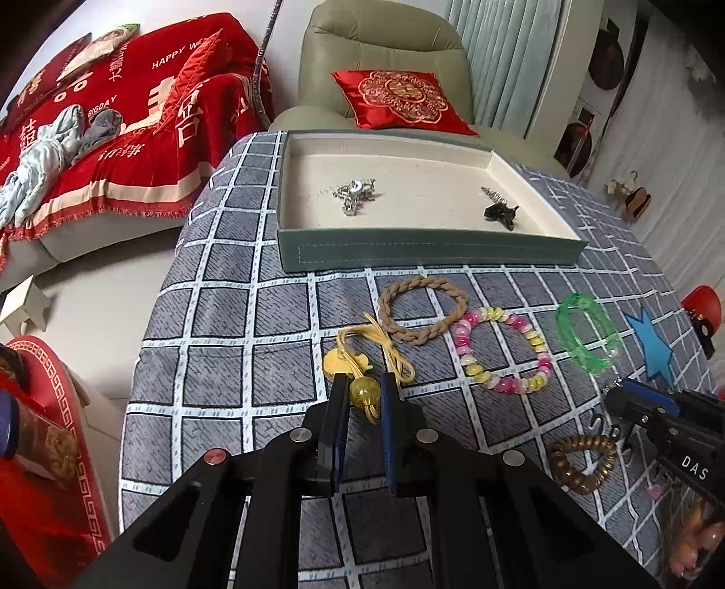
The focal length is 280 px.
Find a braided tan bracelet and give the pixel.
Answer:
[424, 311]

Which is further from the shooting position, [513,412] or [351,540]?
[513,412]

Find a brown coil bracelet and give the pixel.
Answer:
[582,462]

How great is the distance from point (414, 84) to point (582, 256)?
885mm

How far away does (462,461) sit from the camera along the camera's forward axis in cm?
6.4

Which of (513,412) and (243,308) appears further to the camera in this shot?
(243,308)

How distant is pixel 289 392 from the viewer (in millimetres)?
135

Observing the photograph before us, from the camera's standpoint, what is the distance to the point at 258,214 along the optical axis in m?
0.22

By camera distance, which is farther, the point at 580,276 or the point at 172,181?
the point at 172,181

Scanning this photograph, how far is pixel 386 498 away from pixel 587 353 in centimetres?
16.9

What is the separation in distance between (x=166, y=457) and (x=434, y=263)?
213 mm

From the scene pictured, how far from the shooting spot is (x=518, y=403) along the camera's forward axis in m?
0.14

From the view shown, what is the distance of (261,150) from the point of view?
0.983 ft

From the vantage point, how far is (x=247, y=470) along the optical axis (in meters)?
0.06

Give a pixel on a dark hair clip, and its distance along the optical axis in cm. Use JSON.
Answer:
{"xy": [501, 211], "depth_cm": 24.7}

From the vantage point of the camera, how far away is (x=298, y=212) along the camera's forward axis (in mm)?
221

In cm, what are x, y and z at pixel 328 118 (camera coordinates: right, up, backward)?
(-10.0, 51.3, -61.6)

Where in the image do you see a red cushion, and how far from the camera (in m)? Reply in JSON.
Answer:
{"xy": [403, 98], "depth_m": 0.712}

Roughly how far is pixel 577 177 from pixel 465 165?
2.12m

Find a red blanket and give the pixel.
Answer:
(130, 167)

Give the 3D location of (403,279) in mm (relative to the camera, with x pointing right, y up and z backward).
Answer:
(26, 21, -191)

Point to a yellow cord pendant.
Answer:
[363, 391]

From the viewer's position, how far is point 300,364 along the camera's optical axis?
0.15m
